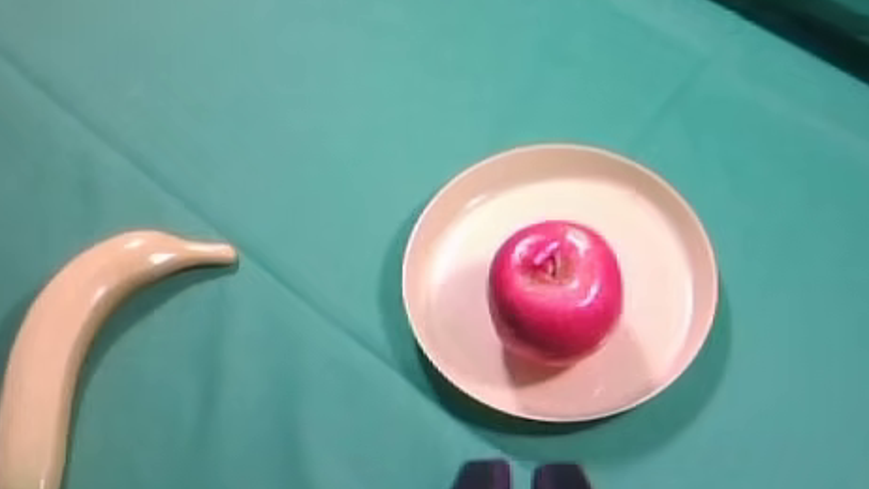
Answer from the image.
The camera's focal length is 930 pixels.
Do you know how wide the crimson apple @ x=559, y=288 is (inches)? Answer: Around 3 in.
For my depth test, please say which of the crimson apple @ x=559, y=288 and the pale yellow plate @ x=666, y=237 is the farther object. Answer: The pale yellow plate.
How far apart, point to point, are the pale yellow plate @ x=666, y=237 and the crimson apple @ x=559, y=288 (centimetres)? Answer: Around 12 cm.
